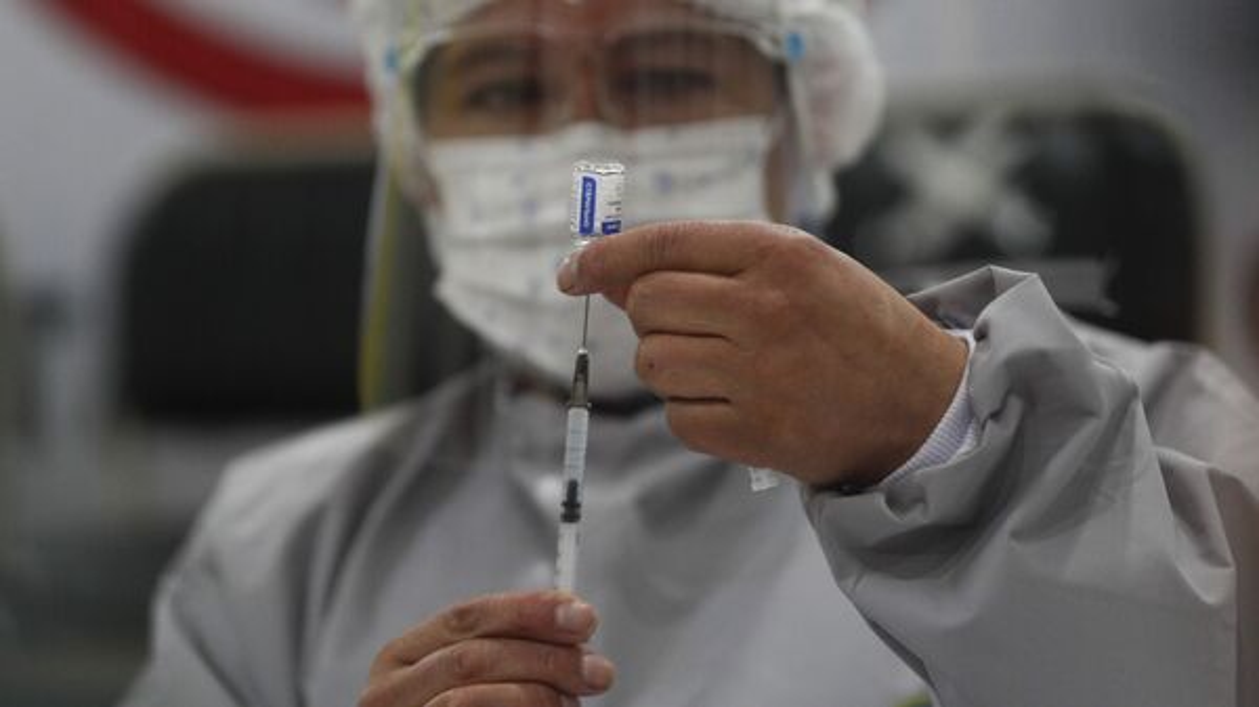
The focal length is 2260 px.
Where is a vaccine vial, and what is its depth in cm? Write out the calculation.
Position in the image: (596, 200)
Edges: (588, 242), (605, 162)
Span in pixels = √((605 − 588)² + (242 − 162)²) = 82 px
Real span ≈ 2.6 cm
Distance = focal length × real span ÷ span in pixels = 2260 × 2.6 ÷ 82 = 71.7 cm
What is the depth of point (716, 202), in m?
0.914
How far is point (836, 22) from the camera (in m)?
0.971
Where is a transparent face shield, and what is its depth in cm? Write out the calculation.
Position in the image: (592, 74)
Edges: (408, 87), (773, 66)
Span in pixels = √((773 − 408)² + (87 − 66)²) = 366 px
Real span ≈ 14.7 cm
Distance = focal length × real span ÷ span in pixels = 2260 × 14.7 ÷ 366 = 90.8 cm
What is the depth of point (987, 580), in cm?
72.1
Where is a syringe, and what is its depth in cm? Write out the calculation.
Position in the image: (586, 225)
Edges: (565, 590), (599, 166)
Span in pixels = √((599 − 565)² + (590 − 166)²) = 425 px
Real span ≈ 13.5 cm
Distance = focal length × real span ÷ span in pixels = 2260 × 13.5 ÷ 425 = 71.8 cm
